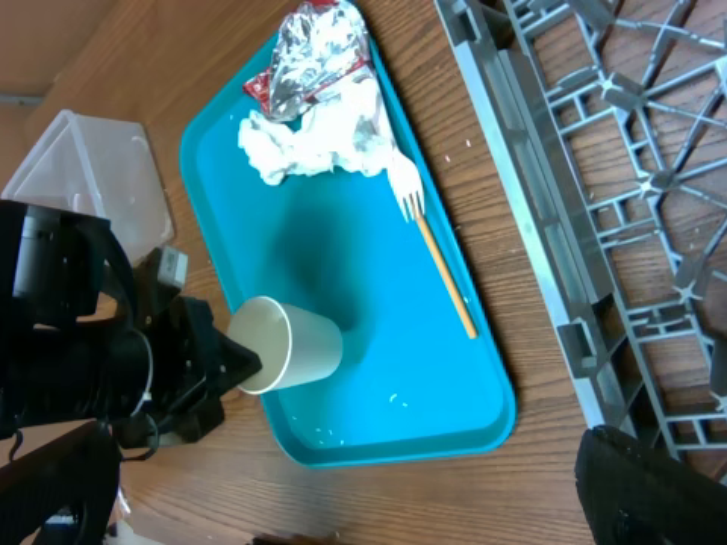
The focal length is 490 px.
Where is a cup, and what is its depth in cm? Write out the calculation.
Position in the image: (282, 332)
Edge pixels: (277, 302), (295, 385)
Size in the image = √((295 − 277)² + (385 − 302)²) = 85 px
True size ≈ 7.0 cm
Distance from the camera = focal length × true size / size in the image = 490 × 7.0 / 85 = 40.4 cm
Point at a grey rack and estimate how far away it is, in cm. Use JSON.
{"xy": [605, 371], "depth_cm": 27.1}
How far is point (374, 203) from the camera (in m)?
0.434
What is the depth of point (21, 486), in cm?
6.8
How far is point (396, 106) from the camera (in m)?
0.388
